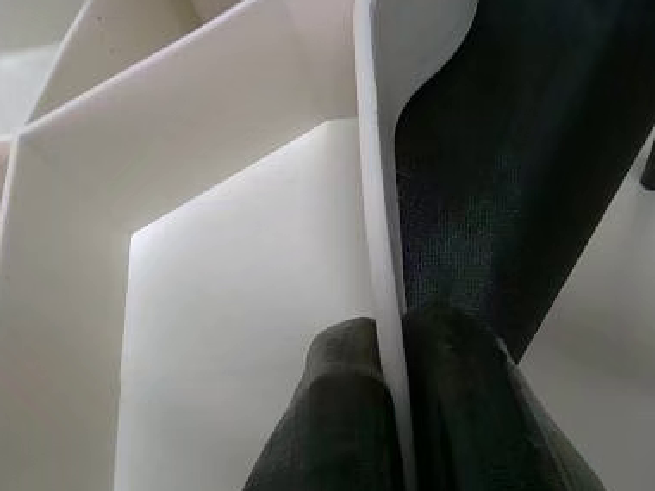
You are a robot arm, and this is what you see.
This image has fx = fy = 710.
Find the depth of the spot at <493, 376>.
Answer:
Estimated at 7.3 cm.
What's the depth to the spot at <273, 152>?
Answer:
15.2 cm.
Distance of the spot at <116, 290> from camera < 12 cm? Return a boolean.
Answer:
false
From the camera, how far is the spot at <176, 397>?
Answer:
13.6 cm.
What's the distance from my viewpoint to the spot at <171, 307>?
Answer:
Around 14.4 cm.
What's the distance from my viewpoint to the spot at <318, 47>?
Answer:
About 13.9 cm from the camera.
